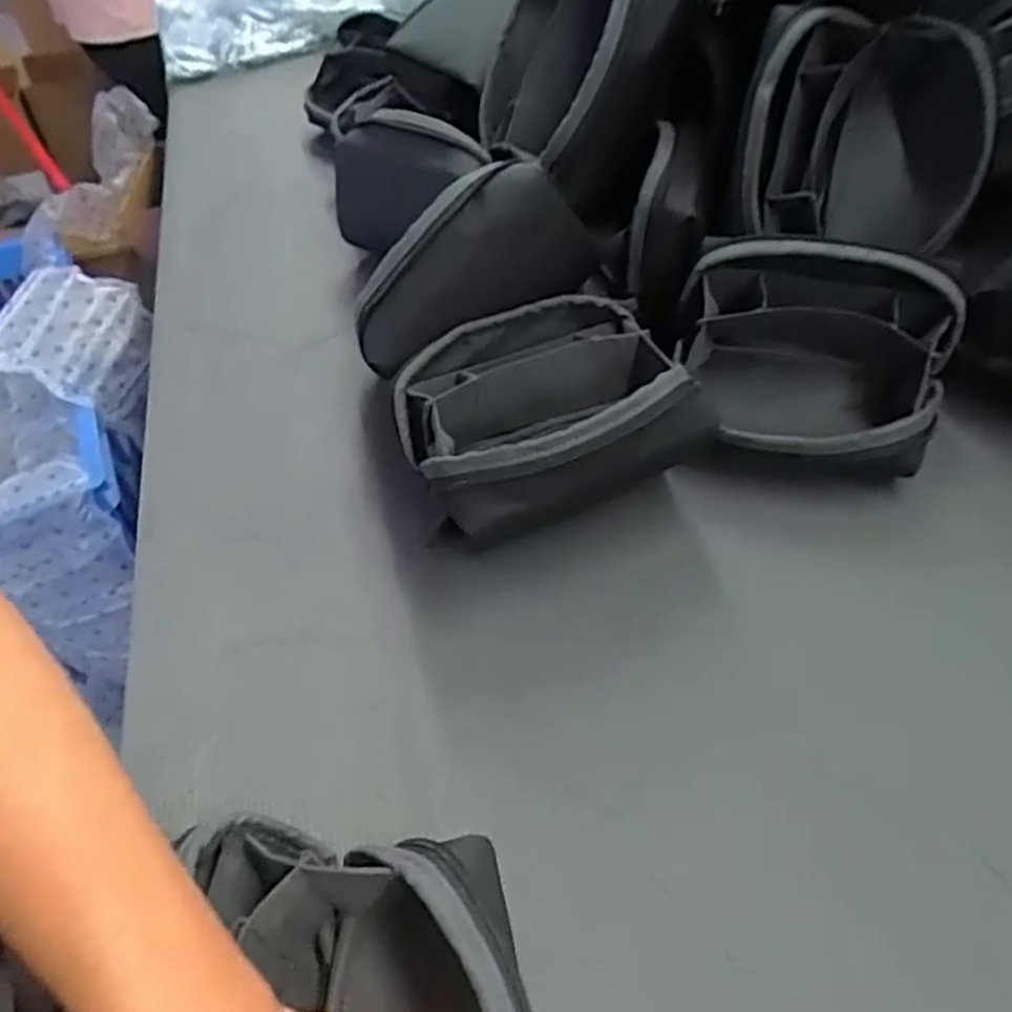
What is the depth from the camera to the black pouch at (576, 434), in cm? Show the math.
Opposite edges: (420, 475), (681, 364)
True span across the view ~ 17.3 cm
Span in the image = sqrt((681 - 420)**2 + (475 - 364)**2) = 284 px
Focal length ~ 780 px
Depth = focal length * true span / span in the image = 780 * 17.3 / 284 = 47.5 cm
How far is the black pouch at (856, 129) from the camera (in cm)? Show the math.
Opposite edges: (744, 112), (996, 144)
True span across the view ~ 16.1 cm
Span in the image = sqrt((996 - 744)**2 + (144 - 112)**2) = 254 px
Depth = focal length * true span / span in the image = 780 * 16.1 / 254 = 49.4 cm
